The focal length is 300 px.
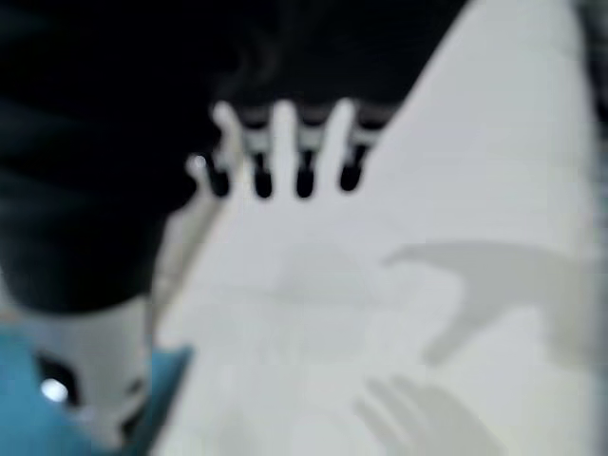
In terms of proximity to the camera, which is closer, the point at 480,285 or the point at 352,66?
the point at 352,66

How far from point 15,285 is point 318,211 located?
45.2cm

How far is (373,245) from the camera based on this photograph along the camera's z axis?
18.06 inches

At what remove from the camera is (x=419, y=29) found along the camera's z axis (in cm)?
6.7

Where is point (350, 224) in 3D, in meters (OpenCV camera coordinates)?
(0.098, -0.029, 0.488)

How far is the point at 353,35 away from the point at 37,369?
6.01 inches

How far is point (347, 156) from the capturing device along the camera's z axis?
5.15 inches

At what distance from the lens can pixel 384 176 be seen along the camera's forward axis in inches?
20.19

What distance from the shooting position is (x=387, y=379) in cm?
36.8

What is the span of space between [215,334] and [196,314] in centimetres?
5.2

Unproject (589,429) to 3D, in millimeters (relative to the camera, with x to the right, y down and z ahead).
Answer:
(306, 191, 298)

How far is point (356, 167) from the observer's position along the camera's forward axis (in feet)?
0.489

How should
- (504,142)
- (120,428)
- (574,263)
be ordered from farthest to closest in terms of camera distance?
1. (504,142)
2. (574,263)
3. (120,428)

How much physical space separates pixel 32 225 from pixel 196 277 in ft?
1.505

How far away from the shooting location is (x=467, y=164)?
0.480m

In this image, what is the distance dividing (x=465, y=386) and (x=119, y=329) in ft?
1.235

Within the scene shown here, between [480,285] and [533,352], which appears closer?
[533,352]

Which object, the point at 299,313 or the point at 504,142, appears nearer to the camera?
the point at 299,313

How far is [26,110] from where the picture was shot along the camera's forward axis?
0.060 metres

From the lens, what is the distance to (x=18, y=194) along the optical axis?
0.075 m

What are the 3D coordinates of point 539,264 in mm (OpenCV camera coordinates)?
(320, 28, 385)

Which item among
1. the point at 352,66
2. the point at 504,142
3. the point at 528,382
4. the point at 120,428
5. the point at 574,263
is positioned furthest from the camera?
the point at 504,142

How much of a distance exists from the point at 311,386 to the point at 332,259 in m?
0.181
